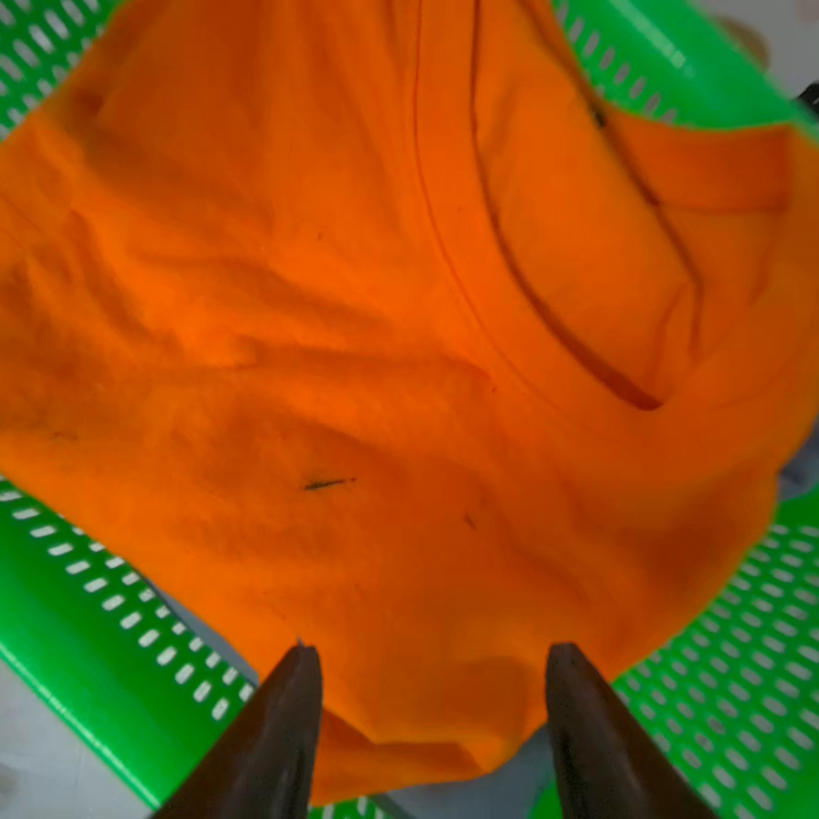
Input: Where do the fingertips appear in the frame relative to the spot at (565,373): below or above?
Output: Below
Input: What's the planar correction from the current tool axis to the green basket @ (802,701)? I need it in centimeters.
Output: 12.0 cm to the right; 6.1 cm down
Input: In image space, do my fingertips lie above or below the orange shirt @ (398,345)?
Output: Below
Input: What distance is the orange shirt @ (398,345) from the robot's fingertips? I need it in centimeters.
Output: About 9.2 cm
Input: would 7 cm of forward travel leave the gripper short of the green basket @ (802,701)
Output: No
